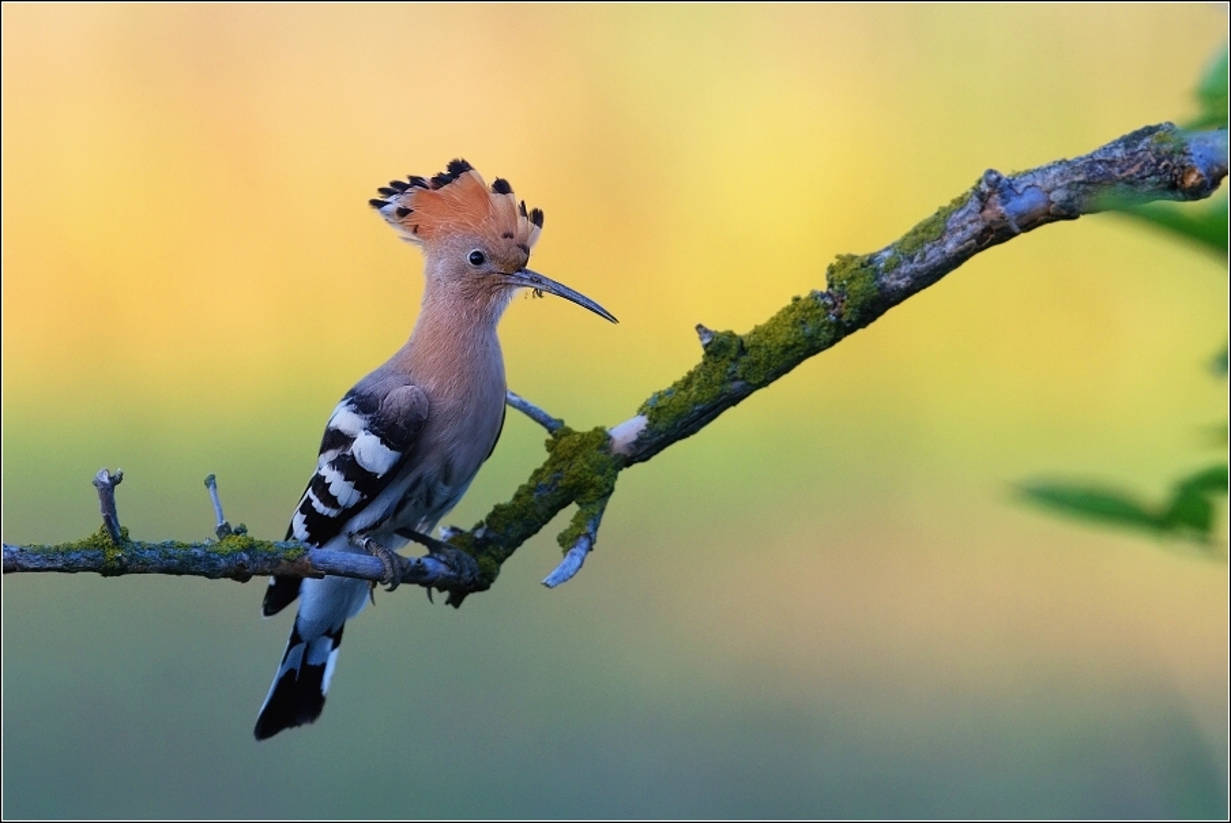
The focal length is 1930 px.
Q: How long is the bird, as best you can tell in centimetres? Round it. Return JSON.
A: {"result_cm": 26}
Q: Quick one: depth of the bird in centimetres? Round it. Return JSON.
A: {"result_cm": 80}
